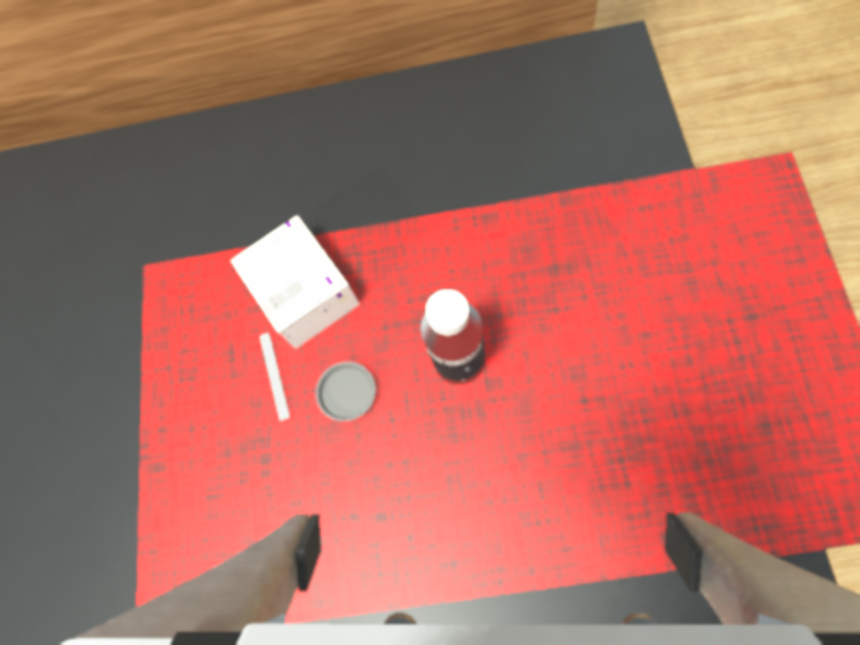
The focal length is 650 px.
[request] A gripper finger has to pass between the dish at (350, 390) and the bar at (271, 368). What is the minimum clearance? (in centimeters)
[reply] ~3.0 cm.
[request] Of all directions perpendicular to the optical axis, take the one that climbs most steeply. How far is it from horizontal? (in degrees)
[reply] ~20 deg.
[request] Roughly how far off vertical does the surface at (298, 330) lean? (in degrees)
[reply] ~1 deg.
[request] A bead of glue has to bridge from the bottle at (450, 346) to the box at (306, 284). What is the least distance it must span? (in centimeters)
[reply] ~8.7 cm.
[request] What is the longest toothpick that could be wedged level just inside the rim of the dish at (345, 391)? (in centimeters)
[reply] ~5.0 cm.
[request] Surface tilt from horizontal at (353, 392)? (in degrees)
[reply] ~0 deg.
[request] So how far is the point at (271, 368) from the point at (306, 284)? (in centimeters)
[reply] ~9.0 cm.
